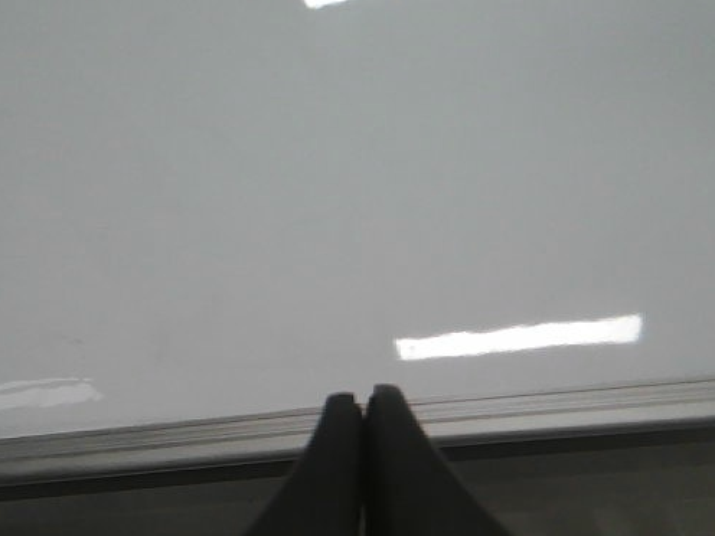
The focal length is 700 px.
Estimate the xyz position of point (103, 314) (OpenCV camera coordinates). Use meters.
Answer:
(-0.123, 0.023, 0.345)

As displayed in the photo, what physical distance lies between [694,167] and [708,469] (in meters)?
0.135

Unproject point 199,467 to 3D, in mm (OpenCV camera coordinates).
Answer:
(-71, 90, 324)

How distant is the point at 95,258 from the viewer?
35.0 centimetres

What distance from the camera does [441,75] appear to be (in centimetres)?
33.3

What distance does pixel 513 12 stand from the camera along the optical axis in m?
0.330

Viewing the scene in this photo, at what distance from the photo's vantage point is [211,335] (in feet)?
1.097

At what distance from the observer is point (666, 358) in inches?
11.78

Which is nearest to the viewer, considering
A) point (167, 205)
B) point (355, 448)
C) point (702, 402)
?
point (355, 448)

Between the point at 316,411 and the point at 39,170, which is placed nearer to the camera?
the point at 316,411

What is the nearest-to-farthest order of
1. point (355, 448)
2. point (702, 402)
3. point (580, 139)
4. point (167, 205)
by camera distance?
1. point (355, 448)
2. point (702, 402)
3. point (580, 139)
4. point (167, 205)

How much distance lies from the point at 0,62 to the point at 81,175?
0.081 metres

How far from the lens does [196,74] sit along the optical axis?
0.356m

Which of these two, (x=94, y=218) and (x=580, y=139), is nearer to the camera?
(x=580, y=139)

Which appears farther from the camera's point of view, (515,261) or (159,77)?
(159,77)

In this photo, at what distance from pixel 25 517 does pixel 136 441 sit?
8.3 cm

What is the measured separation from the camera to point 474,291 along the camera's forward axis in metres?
0.317

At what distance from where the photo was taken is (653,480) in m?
0.330

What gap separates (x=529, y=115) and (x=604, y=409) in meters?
0.134

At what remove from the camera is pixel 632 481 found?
33.2 centimetres

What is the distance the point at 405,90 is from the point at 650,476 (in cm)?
21.2

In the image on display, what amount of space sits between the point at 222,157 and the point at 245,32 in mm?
65

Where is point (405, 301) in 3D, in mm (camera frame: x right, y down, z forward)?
(22, 15, 321)
